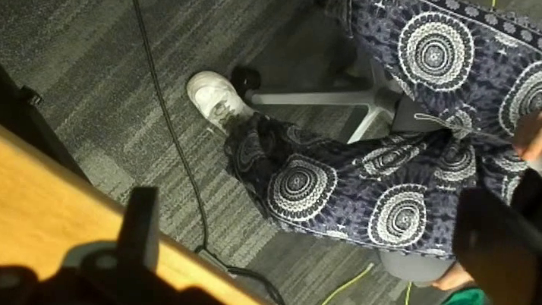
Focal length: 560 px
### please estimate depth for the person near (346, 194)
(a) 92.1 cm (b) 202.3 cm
a

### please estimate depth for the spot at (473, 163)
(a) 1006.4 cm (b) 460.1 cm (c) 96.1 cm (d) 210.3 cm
c

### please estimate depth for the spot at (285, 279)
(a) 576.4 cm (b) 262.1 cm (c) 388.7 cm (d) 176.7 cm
d

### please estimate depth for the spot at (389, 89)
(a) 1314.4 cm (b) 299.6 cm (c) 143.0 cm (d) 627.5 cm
c

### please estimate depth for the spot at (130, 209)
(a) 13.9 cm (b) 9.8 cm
a

